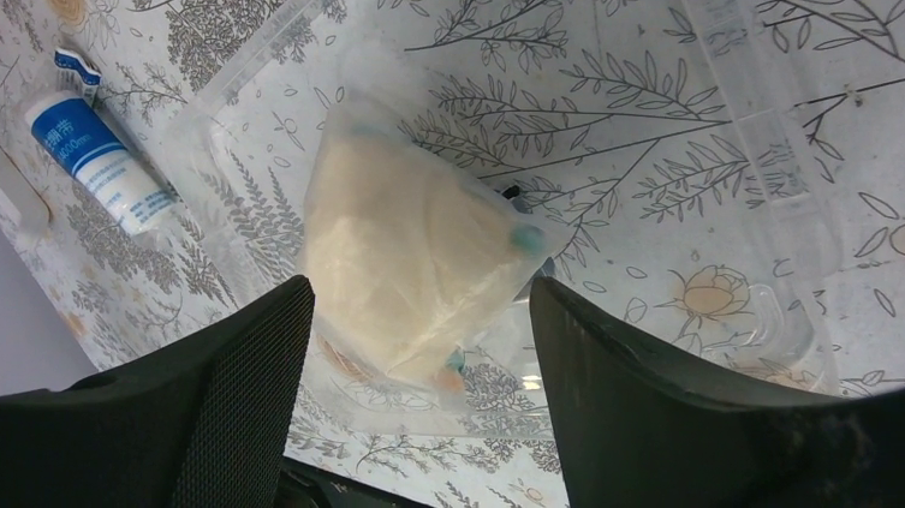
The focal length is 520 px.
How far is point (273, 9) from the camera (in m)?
0.191
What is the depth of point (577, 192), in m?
0.160
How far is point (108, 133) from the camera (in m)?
0.282
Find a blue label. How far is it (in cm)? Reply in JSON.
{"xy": [70, 130], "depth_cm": 27.0}
